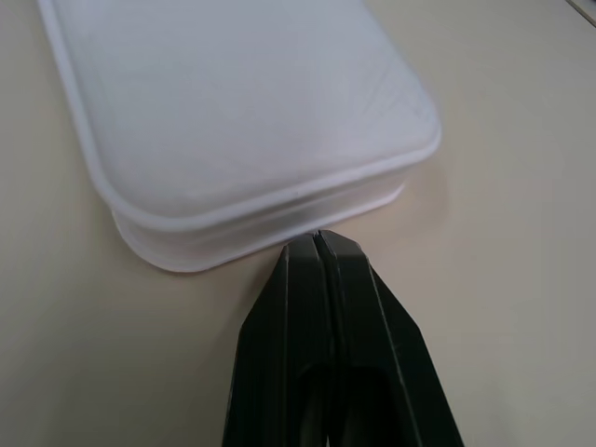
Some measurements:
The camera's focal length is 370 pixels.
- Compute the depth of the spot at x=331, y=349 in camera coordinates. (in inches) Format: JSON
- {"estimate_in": 2.2}
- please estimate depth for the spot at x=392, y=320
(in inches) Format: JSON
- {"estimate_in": 2.4}
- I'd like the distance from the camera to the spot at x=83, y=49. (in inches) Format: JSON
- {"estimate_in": 3.4}
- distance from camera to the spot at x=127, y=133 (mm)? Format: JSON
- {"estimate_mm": 77}
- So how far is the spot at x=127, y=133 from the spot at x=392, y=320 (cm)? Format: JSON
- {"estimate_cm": 6.5}
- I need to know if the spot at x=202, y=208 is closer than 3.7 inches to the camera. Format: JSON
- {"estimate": true}
